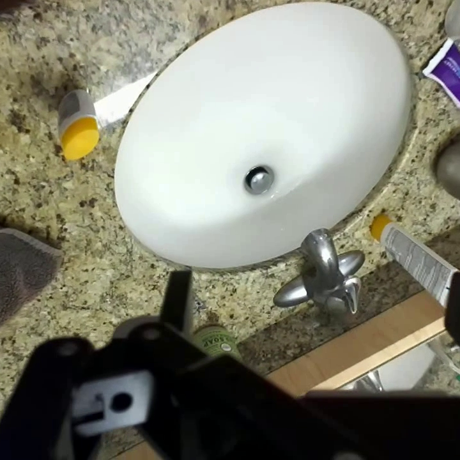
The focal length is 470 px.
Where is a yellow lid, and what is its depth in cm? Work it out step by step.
Position in the image: (80, 136)
Opposite edges: (77, 119), (83, 157)
Size in the image = √((83 - 77)² + (157 - 119)²) = 38 px
True size ≈ 3.1 cm
Depth = focal length · true size / size in the image = 470 · 3.1 / 38 = 38.3 cm
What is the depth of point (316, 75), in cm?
55.4
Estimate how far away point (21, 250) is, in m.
0.52
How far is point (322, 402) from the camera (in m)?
0.10
